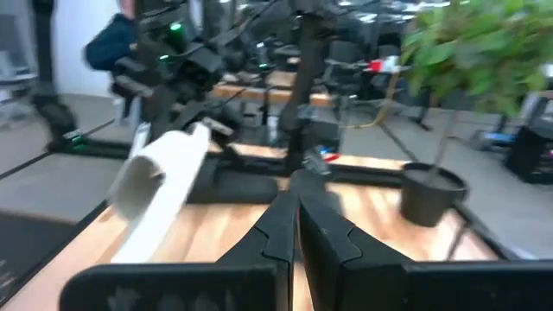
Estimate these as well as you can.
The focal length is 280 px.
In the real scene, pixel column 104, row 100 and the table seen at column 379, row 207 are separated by four hundred fifty-six centimetres, point to point.
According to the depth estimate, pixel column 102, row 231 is forty-seven centimetres from the camera.
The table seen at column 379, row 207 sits sixty-two centimetres from the camera.
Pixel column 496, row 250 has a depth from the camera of fifty-one centimetres.
